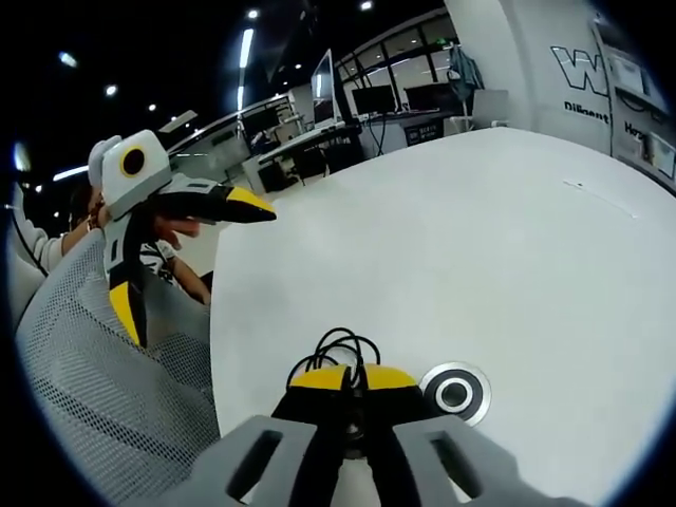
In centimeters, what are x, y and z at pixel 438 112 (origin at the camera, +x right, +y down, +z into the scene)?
(91.0, -147.7, 175.0)

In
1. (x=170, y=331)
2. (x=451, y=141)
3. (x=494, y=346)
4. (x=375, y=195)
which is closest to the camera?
(x=494, y=346)

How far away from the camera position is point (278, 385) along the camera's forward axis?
140mm

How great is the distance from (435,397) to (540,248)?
0.18m

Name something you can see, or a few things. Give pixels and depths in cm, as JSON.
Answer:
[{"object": "metal wheel", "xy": [454, 392], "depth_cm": 9.0}]

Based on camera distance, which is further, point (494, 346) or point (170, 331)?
point (170, 331)

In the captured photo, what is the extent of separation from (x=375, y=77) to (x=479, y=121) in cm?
252.0

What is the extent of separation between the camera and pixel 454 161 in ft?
1.36

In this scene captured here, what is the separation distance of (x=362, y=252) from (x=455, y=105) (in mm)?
2496

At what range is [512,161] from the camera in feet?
1.17

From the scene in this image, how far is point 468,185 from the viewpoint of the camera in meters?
0.30

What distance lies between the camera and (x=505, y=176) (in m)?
0.30

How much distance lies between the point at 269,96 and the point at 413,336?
505.7 cm

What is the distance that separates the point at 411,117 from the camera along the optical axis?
171.1 centimetres

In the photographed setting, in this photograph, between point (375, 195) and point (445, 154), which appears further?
point (445, 154)

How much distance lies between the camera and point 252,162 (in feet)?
9.97

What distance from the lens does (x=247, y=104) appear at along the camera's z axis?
3.45 metres

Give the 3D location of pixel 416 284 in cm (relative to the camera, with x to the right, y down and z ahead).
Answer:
(5.8, 2.1, 18.3)
